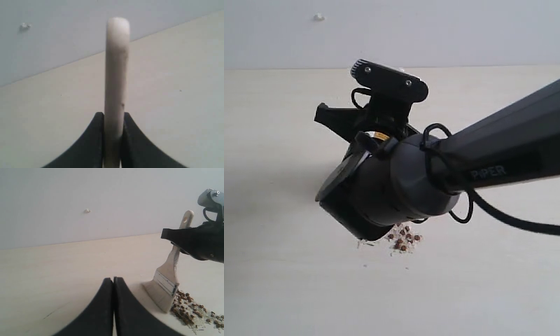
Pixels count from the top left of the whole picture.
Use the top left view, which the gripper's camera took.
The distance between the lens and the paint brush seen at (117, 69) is 7.9 cm.
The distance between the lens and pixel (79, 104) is 33.8 cm.
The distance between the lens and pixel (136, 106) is 29.5 cm.
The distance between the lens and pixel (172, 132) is 24.3 cm.
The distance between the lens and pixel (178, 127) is 24.6 cm.
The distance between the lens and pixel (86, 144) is 7.7 cm.
